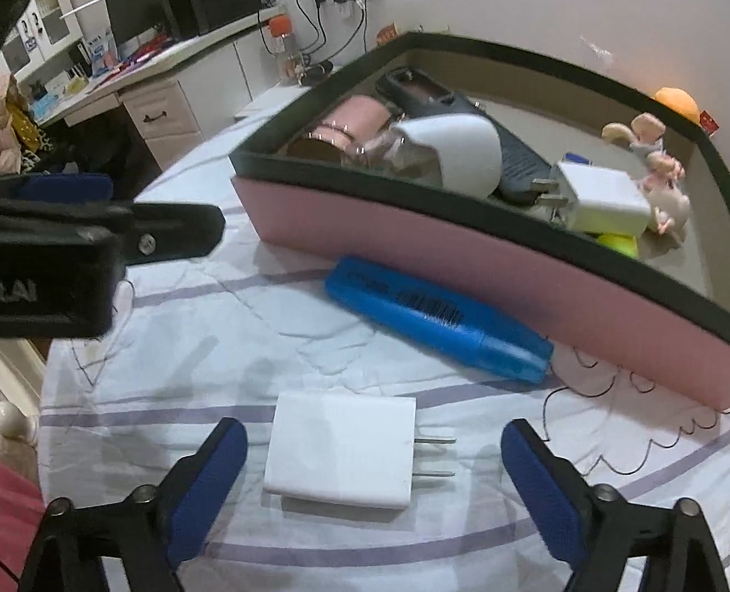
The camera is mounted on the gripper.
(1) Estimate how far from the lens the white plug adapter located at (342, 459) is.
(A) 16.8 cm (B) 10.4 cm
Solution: B
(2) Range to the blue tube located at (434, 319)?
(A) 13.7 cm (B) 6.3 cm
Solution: A
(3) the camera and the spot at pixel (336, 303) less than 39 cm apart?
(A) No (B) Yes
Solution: B
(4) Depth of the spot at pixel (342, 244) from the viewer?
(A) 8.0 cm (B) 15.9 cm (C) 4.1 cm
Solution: B
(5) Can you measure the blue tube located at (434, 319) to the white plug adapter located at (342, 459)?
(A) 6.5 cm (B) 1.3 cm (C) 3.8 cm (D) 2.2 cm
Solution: A
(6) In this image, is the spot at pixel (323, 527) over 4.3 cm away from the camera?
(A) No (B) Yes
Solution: B
